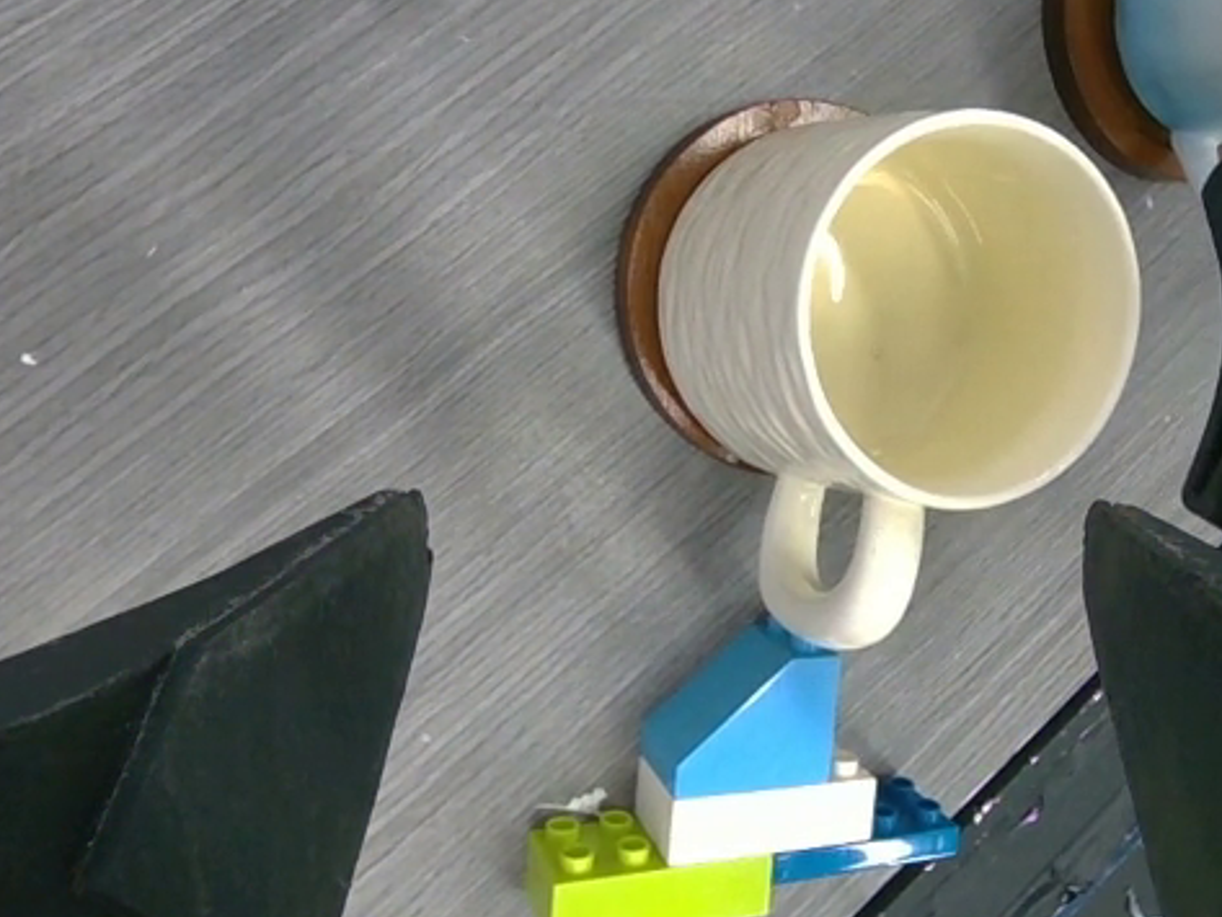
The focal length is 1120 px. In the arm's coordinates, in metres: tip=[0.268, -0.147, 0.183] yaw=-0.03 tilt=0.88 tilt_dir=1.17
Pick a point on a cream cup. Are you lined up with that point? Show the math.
Cream cup: at (918, 306)
Where the gripper would land if lowered vertically: (507, 401)
Offset right in the picture ≈ 0.118 m
Offset up in the picture ≈ 0.027 m
Picture right, in the arm's axes = (cos(yaw), sin(yaw)) = (cos(-0.03), sin(-0.03)) = (1.000, -0.030)
Picture up, in the arm's axes = (-sin(yaw), cos(yaw)) = (0.030, 1.000)
Move = offset right × picture right + offset up × picture up = 0.118 × (1.000, -0.030) + 0.027 × (0.030, 1.000) = (0.119, 0.023) m
Goal = tip + move = (0.268, -0.147) + (0.119, 0.023) = (0.387, -0.124) m
Length of the move = √(0.119² + 0.023²) = 0.121 m
Lined up (within 0.02 m)? 0.121 ≥ 0.02, so no
